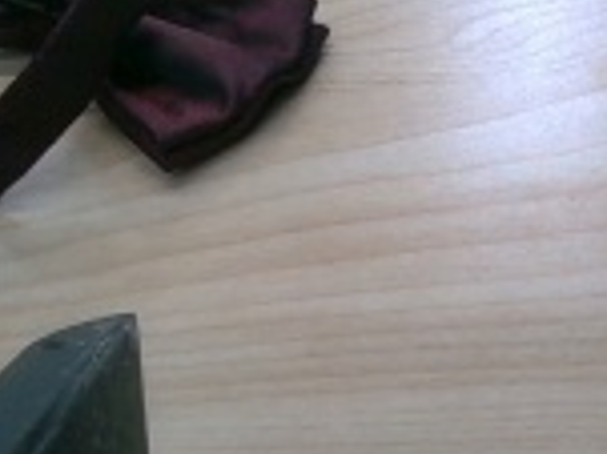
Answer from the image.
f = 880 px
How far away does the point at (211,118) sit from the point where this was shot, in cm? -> 18.9 cm
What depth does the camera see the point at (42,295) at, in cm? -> 17.4 cm
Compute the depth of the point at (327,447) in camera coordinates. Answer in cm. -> 13.7 cm
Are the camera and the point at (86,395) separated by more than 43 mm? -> yes
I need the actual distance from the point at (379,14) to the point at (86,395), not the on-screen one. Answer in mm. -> 161 mm
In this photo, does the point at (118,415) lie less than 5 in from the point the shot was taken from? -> yes
